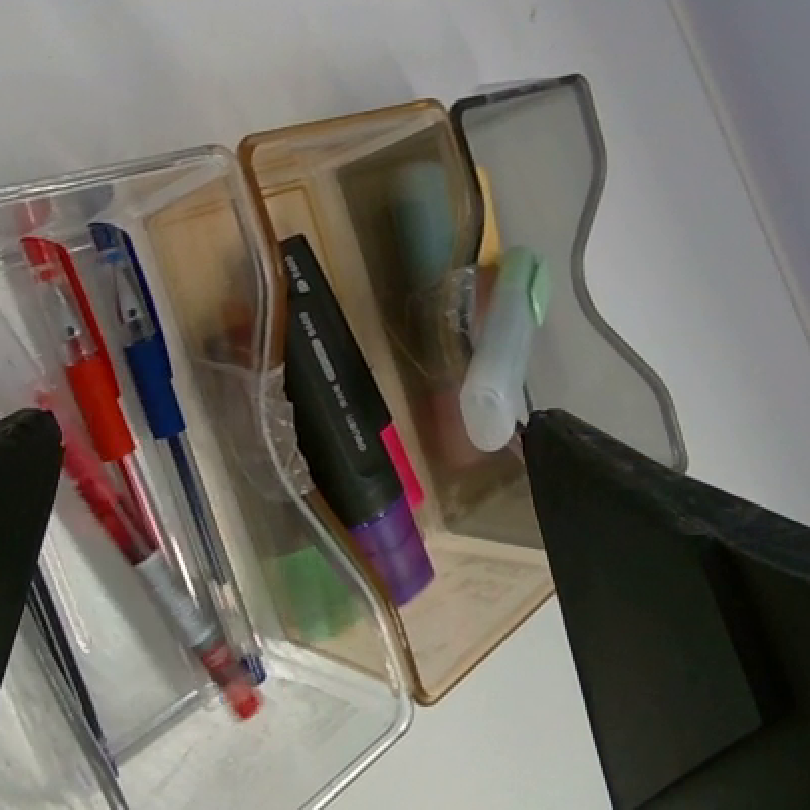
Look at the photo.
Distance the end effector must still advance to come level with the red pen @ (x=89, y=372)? Roughly 4.8 centimeters.
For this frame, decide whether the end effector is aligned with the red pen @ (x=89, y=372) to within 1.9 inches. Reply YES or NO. NO.
